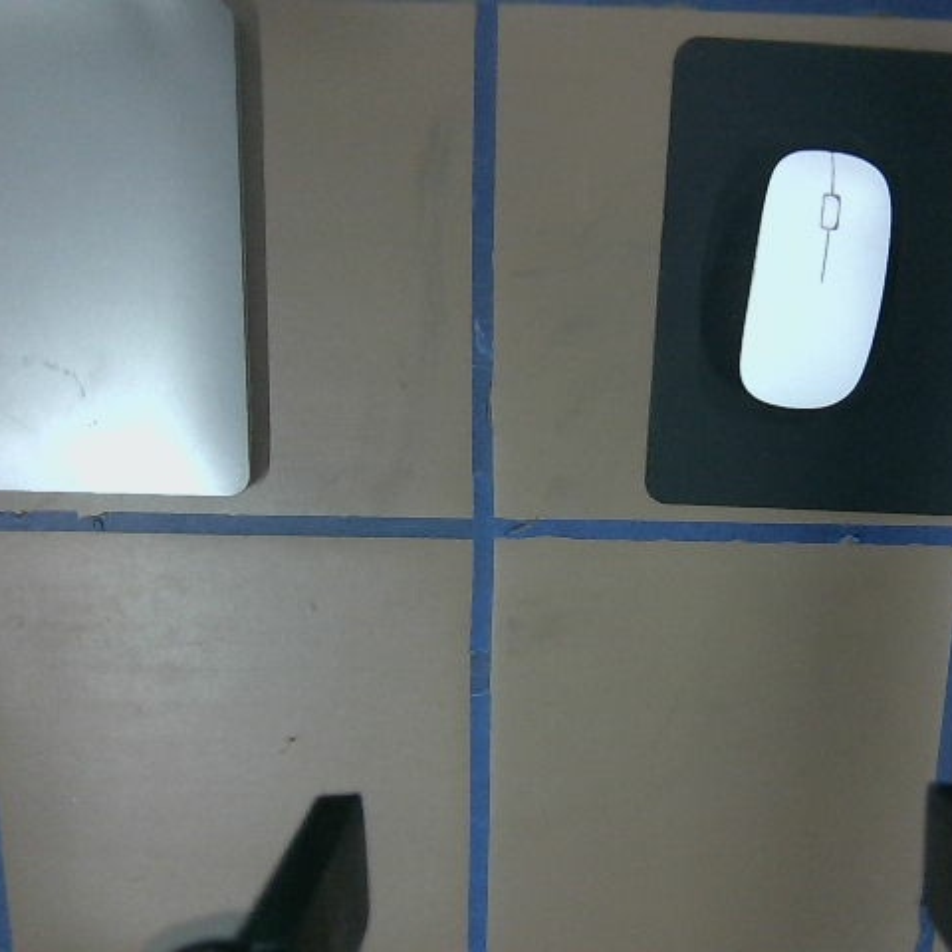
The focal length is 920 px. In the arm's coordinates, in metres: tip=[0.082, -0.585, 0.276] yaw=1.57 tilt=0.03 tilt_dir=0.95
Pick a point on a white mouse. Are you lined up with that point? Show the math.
White mouse: pixel (816, 292)
Spot straight below the gripper: (583, 521)
Error right in the image: about 0.102 m
Error up in the image: about 0.103 m
Image right, in the arm's axes = (cos(yaw), sin(yaw)) = (cos(1.57), sin(1.57)) = (0.001, 1.000)
Image up, in the arm's axes = (-sin(yaw), cos(yaw)) = (-1.000, 0.001)
Move = error right * image right + error up * image up = 0.102 * (0.001, 1.000) + 0.103 * (-1.000, 0.001) = (-0.103, 0.102) m
Goal = tip + move = (0.082, -0.585) + (-0.103, 0.102) = (-0.021, -0.483) m
Length of the move = sqrt((-0.103)^2 + 0.102^2) = 0.145 m
Lined up (within 0.02 m)? 0.145 >= 0.02, so no
